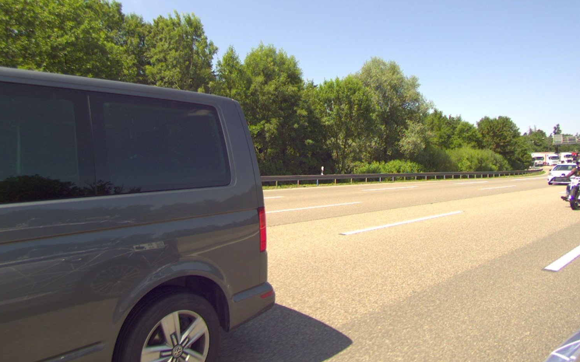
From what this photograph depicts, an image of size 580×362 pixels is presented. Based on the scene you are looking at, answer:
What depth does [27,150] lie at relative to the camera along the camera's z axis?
1770mm

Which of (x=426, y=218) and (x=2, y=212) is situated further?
(x=426, y=218)

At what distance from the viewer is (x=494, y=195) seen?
18.0 metres

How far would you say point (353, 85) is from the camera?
36.0 meters

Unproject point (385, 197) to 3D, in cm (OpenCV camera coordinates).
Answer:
(399, 66, 1690)

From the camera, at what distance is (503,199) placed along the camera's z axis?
16.2 m

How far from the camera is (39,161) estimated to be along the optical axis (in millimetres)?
1788

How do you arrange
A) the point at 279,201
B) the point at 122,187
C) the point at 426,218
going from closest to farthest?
1. the point at 122,187
2. the point at 426,218
3. the point at 279,201

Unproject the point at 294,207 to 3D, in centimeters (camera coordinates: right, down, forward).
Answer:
(13, 84, 1306)

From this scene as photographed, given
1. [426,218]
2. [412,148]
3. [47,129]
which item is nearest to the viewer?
[47,129]

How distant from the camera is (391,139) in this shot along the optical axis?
50.5 meters

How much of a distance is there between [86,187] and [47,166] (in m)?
0.21

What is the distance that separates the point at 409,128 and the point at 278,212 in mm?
42757

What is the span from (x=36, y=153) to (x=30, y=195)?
0.66 ft

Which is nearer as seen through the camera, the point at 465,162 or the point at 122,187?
the point at 122,187

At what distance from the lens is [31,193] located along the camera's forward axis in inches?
72.6

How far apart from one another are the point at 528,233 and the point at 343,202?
6699 mm

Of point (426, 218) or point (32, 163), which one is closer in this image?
point (32, 163)

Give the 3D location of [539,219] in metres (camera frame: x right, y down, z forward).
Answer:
(6.41, 0.95, 10.72)

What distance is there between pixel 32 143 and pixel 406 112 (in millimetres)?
52338

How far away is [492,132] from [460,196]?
65206 mm

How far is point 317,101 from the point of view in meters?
37.4

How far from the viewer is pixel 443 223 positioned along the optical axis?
978 centimetres
